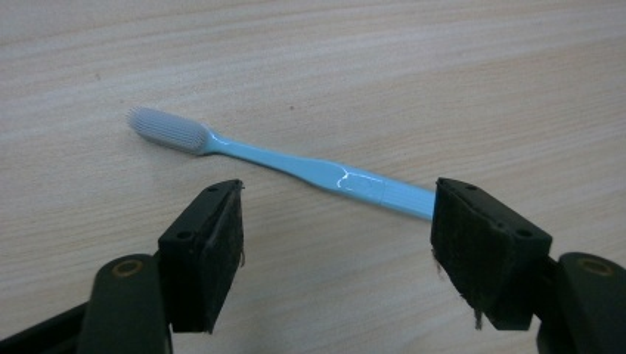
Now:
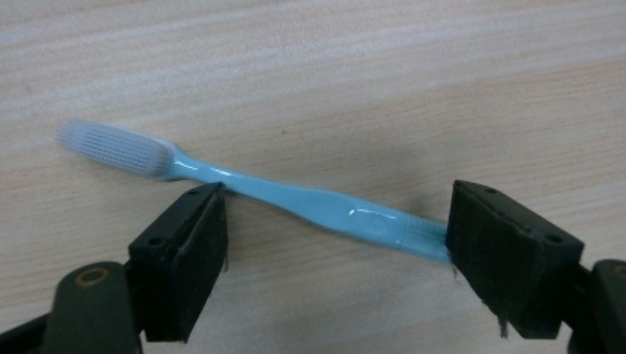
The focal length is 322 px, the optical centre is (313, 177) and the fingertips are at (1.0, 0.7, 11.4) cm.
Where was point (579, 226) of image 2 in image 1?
[512, 177]
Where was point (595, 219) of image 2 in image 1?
[523, 170]
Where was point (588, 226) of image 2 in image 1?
[517, 176]
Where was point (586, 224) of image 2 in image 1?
[516, 175]
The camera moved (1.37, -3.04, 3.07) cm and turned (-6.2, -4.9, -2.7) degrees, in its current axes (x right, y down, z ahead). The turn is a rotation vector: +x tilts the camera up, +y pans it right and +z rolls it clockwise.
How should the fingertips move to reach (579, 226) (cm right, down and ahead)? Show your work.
Match in image 1: (512, 177)
Lens distortion: small
Corrected for the turn = (512, 177) rotated by (6.2, 4.9, 2.7) degrees = (554, 152)
Disparity in y = 152 - 226 = -74 px
Pixels from centre = 152 - 177 = -25 px
Depth = (focal length × move down - pixels from centre × move ahead) / disparity = (322 × (-3.04) - (-25) × 3.07) / (-74) = (-978.88 - (-76.75)) / (-74) = -902.13 / (-74) = 12.2 cm
Right of the camera = (x - centre x) × depth / focal length = (579 - 313) × 12.2 / 322 = 10.1 cm
Down from the camera = (y - centre y) × depth / focal length = (226 - 177) × 12.2 / 322 = 1.9 cm
From the fingertips = (right, down, depth) - fingertips = (10.1, 1.9, 12.2) - (1.0, 0.7, 11.4) = (9.1, 1.2, 0.8) cm
Would the fingertips close on that exact spot? no
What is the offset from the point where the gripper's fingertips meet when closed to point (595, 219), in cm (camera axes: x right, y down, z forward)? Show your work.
Match in image 1: (523, 170)
Lens distortion: small
Corrected for the turn = (523, 170) rotated by (6.2, 4.9, 2.7) degrees = (567, 145)
Disparity in y = 145 - 219 = -74 px
Pixels from centre = 145 - 177 = -32 px
Depth = (focal length × move down - pixels from centre × move ahead) / disparity = (322 × (-3.04) - (-32) × 3.07) / (-74) = (-978.88 - (-98.24)) / (-74) = -880.64 / (-74) = 11.9 cm
Right of the camera ≈ 10.6 cm
Down from the camera ≈ 1.6 cm
From the fingertips = (right, down, depth) - fingertips = (10.6, 1.6, 11.9) - (1.0, 0.7, 11.4) = (9.6, 0.9, 0.5) cm
Would the fingertips close on that exact spot? no
